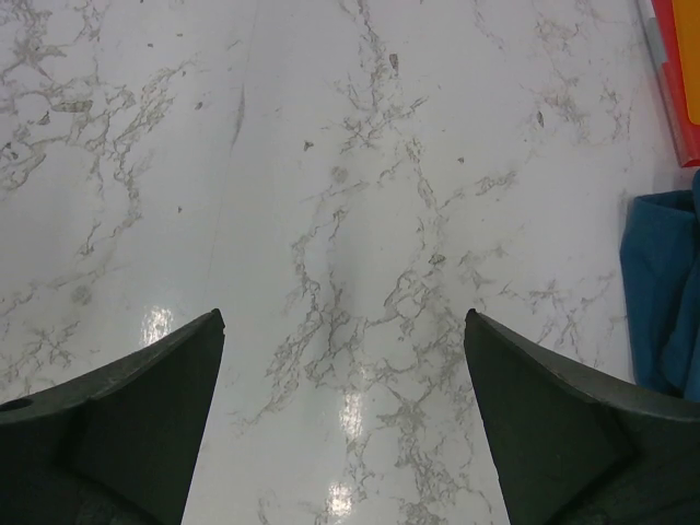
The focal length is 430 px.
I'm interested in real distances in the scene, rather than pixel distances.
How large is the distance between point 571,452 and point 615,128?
0.363 metres

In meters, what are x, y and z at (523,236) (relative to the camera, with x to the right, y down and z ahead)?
(0.135, -0.021, 0.328)

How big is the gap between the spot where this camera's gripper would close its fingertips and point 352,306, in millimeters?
154

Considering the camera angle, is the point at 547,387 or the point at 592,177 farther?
the point at 592,177

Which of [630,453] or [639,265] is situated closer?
[630,453]

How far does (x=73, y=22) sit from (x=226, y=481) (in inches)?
13.45

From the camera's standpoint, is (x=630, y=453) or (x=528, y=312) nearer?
(x=630, y=453)

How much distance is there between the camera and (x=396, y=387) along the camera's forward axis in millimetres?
298

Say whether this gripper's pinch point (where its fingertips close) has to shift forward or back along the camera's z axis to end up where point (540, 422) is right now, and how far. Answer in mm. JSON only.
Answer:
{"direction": "back", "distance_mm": 57}

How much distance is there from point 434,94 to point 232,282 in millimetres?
214

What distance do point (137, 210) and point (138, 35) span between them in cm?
13.4

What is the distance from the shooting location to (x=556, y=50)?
0.360m

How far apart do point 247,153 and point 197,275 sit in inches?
3.72

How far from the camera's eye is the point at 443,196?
12.80 inches

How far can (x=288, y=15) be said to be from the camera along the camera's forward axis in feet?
1.090

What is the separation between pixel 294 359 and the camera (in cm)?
29.2

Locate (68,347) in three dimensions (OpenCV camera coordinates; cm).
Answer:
(-18.1, 5.4, 27.4)

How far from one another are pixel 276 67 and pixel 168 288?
18.3 centimetres

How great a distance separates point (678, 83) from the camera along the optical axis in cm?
34.8

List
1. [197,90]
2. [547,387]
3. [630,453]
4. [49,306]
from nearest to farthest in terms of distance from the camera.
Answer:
[630,453] < [547,387] < [49,306] < [197,90]

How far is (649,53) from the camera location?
0.372 metres

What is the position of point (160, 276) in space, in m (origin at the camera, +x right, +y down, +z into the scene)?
(-0.127, 0.009, 0.289)

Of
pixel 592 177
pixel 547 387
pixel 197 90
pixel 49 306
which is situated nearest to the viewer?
pixel 547 387

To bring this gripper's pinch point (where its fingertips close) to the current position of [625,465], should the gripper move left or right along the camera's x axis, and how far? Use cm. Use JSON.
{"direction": "right", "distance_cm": 4.4}

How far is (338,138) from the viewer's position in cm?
32.1

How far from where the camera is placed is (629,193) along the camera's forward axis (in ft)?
1.140

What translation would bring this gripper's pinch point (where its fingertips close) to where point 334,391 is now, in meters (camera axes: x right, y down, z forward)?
(-0.007, 0.066, 0.143)
